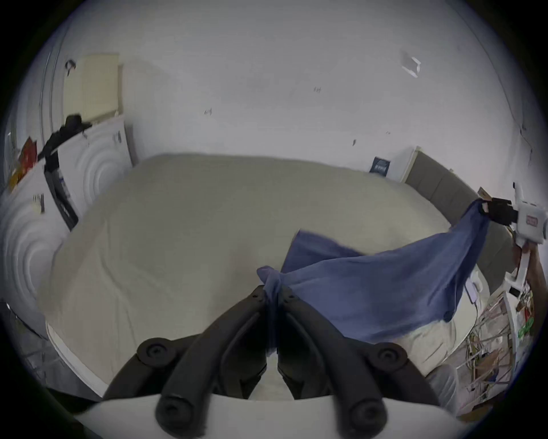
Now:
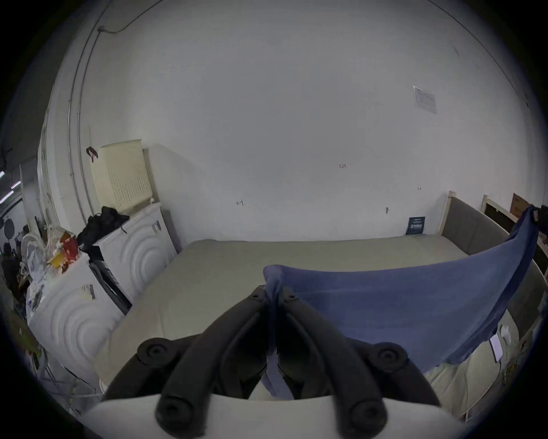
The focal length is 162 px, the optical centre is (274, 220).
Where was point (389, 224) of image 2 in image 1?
[355, 157]
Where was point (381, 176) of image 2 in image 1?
[353, 109]
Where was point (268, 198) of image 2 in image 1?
[238, 109]
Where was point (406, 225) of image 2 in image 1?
[370, 164]
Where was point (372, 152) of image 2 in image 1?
[348, 86]
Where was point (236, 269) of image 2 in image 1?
[196, 171]
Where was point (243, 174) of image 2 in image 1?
[217, 83]
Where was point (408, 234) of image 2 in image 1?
[372, 172]
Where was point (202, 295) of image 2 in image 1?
[156, 191]
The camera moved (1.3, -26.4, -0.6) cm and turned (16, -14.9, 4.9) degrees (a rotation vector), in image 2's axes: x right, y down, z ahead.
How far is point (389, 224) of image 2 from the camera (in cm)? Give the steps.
Match in image 1: (355, 157)
Lens distortion: too large to triangulate
Depth ≈ 94.1 cm
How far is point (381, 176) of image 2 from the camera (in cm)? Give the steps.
Match in image 1: (353, 109)
Lens distortion: too large to triangulate
Depth ≈ 82.8 cm
